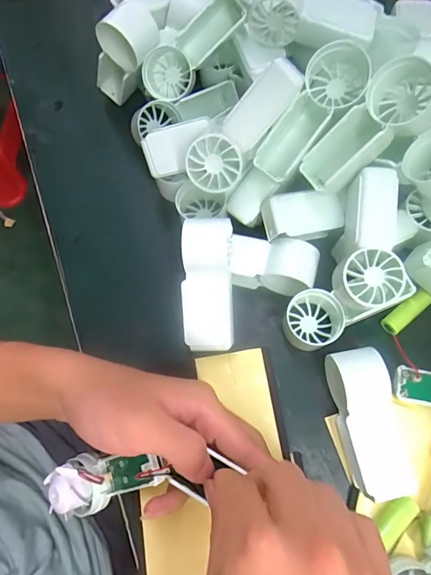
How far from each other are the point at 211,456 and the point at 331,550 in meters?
0.105

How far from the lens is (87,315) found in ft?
1.094

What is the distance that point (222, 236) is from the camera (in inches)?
10.92

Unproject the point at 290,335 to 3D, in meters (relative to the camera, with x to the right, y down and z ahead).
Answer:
(0.058, 0.038, 0.316)

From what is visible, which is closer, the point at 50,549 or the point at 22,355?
the point at 22,355

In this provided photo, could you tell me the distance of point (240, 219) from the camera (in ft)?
1.061

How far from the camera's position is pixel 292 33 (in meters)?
0.315

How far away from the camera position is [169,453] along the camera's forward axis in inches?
8.63

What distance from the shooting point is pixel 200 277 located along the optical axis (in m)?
0.285

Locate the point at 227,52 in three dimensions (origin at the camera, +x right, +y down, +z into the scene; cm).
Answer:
(1.1, -21.4, 37.2)

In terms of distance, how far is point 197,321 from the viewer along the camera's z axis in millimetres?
292

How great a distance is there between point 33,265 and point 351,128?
102.4 centimetres

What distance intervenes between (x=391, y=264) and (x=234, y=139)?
131 millimetres

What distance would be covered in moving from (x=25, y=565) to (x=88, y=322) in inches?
8.04

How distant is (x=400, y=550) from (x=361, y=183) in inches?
9.52

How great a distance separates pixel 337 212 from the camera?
31.1 cm

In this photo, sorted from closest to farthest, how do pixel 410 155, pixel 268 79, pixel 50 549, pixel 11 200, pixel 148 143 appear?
pixel 268 79
pixel 410 155
pixel 148 143
pixel 50 549
pixel 11 200

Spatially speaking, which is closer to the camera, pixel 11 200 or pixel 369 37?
pixel 369 37

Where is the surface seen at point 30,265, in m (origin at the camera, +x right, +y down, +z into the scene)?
(-0.504, -0.061, 1.112)

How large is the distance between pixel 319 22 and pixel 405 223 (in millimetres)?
163

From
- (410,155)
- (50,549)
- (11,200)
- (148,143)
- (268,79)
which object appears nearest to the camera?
(268,79)

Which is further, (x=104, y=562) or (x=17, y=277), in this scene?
(x=17, y=277)

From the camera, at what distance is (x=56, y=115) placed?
1.278ft
